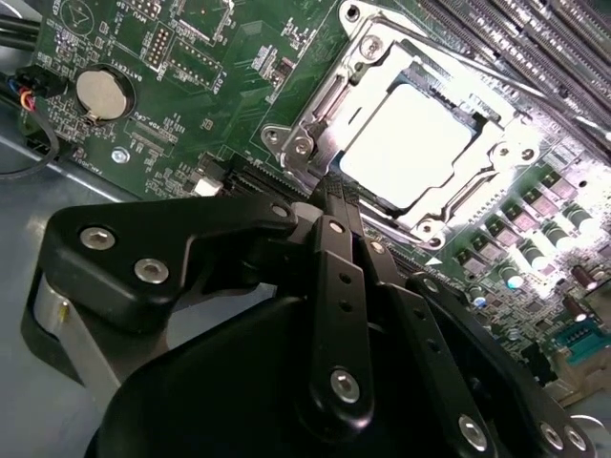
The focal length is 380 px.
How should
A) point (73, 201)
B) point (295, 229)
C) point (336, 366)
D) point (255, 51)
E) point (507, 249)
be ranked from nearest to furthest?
1. point (336, 366)
2. point (295, 229)
3. point (255, 51)
4. point (73, 201)
5. point (507, 249)

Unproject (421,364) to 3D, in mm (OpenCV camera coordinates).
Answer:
(24, 28, 76)

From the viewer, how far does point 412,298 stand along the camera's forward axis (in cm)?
9.8

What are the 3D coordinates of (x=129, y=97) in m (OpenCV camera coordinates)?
(-0.071, -0.052, 0.152)

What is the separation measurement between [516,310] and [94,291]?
21.3cm

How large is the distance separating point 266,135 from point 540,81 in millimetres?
110

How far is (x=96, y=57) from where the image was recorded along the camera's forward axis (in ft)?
0.487

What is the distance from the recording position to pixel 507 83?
14.5 centimetres

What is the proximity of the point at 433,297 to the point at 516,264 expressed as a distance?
0.104 meters

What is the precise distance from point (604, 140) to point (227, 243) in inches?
6.24

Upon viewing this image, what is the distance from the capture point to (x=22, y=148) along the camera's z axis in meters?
0.162

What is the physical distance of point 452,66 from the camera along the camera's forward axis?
0.463ft

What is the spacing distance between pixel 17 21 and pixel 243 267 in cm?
14.7

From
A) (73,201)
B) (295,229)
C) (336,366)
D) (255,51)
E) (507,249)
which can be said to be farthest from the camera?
(507,249)

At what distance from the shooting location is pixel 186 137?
16.4 centimetres

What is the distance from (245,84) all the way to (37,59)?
84mm

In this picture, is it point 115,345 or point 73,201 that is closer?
point 115,345

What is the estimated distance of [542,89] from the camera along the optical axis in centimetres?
14.5

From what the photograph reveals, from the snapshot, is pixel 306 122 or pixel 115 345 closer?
pixel 115 345

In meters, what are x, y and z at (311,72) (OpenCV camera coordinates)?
(0.003, -0.060, 0.148)

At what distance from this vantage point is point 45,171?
164 mm

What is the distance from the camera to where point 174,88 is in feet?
0.504
